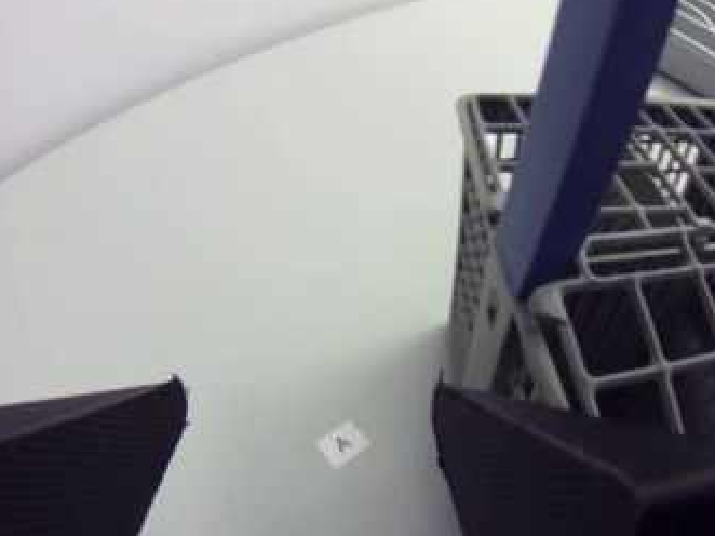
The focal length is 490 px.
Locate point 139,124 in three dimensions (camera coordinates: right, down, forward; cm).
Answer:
(-19.2, -12.7, 38.9)

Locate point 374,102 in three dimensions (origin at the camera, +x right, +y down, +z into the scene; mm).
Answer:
(15, -133, 380)

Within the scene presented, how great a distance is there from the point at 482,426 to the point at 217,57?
48.6 centimetres

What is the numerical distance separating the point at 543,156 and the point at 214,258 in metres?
0.225

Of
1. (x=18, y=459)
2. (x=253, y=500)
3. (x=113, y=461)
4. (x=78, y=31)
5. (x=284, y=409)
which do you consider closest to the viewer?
(x=18, y=459)

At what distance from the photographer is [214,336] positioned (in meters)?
0.239

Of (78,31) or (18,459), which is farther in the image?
(78,31)

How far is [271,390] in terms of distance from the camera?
0.713 feet

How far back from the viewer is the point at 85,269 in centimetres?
27.6

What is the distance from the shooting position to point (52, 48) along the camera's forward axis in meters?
0.343

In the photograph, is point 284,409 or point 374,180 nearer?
point 284,409

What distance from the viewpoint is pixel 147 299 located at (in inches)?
10.14

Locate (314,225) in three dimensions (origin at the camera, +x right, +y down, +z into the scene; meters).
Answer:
(-0.025, -0.025, 0.288)

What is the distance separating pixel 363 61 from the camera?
0.434 metres

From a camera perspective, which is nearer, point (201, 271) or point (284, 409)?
point (284, 409)

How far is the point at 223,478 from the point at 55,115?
37.7 cm

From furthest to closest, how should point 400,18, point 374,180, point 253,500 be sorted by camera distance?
1. point 400,18
2. point 374,180
3. point 253,500

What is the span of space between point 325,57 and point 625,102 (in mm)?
430

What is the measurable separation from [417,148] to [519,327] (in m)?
0.254

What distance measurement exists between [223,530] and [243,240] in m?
0.165

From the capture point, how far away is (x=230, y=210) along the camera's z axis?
30.2 centimetres

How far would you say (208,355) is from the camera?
0.759 feet

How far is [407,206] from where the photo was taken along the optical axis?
0.965 ft
